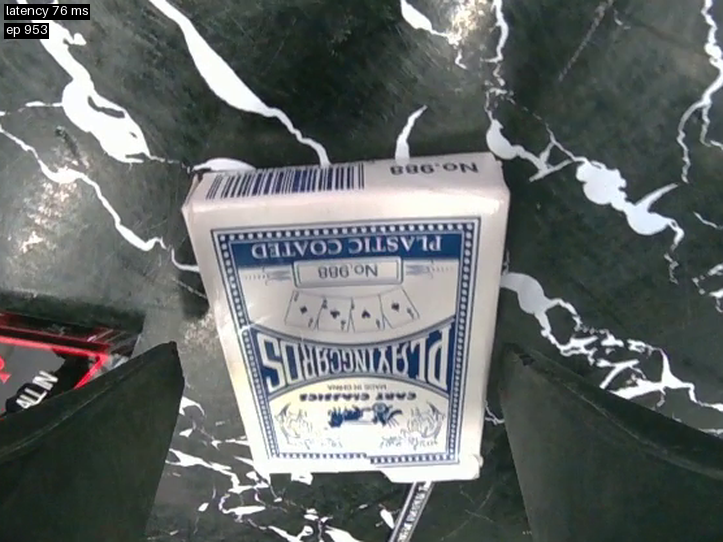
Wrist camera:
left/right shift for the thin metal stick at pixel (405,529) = right 25 millimetres
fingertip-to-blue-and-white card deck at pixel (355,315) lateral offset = right 4 millimetres
